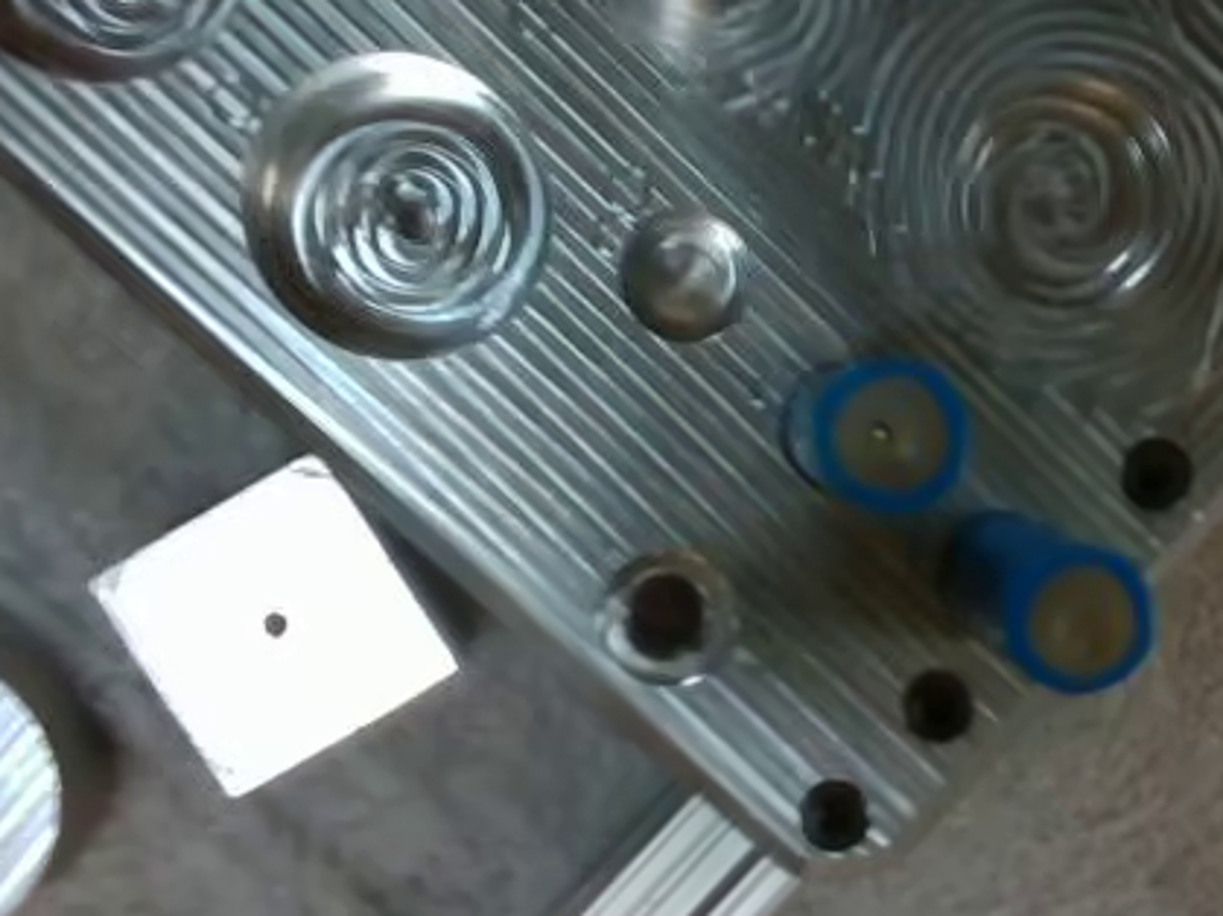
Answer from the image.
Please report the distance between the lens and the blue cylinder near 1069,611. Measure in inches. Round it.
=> Roughly 8 in.
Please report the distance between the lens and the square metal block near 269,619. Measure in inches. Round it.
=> Roughly 11 in.
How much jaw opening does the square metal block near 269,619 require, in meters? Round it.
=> Close to 0.04 m.
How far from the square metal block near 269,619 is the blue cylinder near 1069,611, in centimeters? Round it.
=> I get 13 cm.
